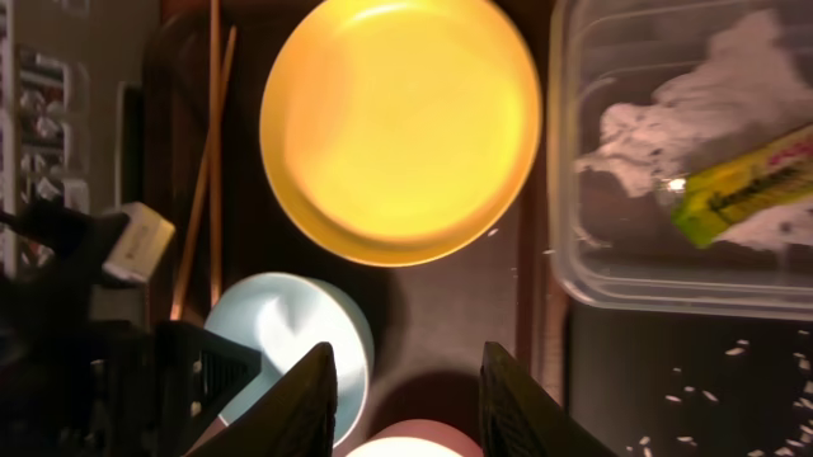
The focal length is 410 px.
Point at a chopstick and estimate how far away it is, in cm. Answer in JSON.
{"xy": [182, 284], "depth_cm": 32.7}
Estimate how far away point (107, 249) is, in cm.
20.5
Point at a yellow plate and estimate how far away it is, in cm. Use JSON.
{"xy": [399, 116], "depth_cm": 27.6}
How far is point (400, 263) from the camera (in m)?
0.264
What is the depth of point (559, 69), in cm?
24.7
